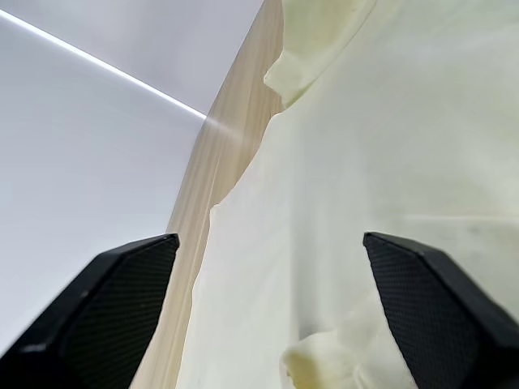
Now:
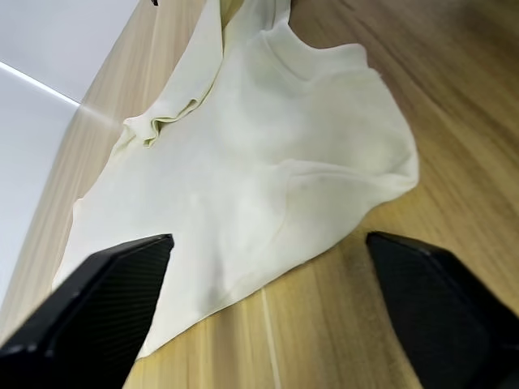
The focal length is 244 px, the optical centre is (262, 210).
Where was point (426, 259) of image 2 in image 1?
on the gripper
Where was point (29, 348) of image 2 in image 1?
on the gripper
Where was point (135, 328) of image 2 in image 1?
on the gripper
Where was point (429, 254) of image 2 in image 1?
on the gripper
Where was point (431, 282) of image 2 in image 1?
on the gripper
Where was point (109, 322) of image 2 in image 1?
on the gripper
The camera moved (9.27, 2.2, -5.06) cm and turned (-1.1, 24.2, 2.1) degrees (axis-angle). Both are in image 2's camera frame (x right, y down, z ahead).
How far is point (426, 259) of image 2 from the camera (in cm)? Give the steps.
Same point in image 1: it moves with the camera, so can't triangulate
Depth by eye ~ 6.4 cm
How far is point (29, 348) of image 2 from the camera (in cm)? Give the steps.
Same point in image 1: it moves with the camera, so can't triangulate
Depth by eye ~ 4.4 cm
